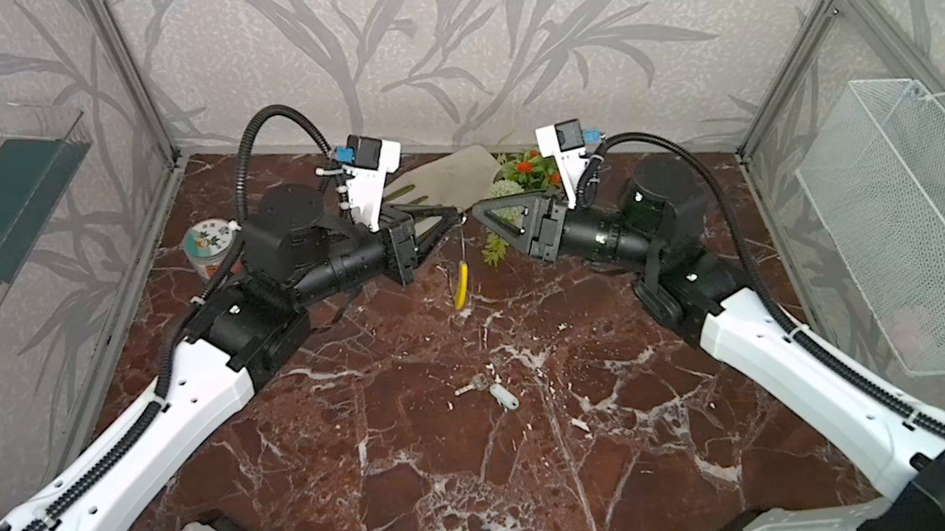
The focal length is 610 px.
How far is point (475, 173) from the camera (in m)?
1.210
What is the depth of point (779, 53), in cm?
112.1
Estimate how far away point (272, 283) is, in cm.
53.6
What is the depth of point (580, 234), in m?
0.631
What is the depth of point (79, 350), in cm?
97.5
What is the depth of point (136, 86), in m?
1.118
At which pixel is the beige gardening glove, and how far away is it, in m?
(457, 178), 1.195 m
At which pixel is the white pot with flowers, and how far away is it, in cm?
(522, 172), 99.6 cm
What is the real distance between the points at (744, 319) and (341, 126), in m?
0.891
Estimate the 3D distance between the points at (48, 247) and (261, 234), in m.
0.604
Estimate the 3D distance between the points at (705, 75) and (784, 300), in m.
0.436
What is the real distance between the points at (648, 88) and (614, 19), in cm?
18.4
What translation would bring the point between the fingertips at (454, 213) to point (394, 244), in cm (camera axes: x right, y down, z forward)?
-6.0, 2.8, -8.7
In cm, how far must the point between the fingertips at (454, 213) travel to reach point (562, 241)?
11.9
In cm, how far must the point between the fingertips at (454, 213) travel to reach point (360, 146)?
13.9
